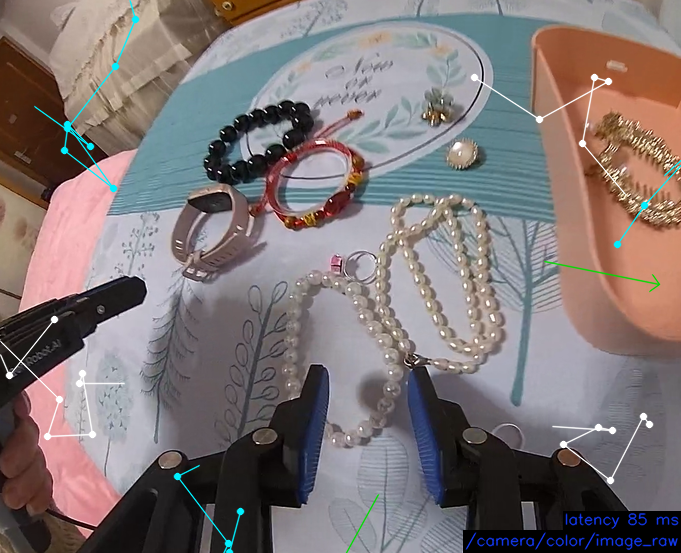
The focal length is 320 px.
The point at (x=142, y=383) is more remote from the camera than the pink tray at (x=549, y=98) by 96 millimeters.
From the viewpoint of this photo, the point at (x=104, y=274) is 288 millimeters away.
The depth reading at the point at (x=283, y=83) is 254 millimeters.
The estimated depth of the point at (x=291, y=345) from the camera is 161 millimeters.
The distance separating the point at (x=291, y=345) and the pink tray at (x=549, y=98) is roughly 181 millimeters.
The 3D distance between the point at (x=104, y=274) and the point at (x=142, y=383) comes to 163 millimeters.
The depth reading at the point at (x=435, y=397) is 92 millimeters.
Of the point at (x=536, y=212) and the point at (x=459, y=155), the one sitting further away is the point at (x=459, y=155).
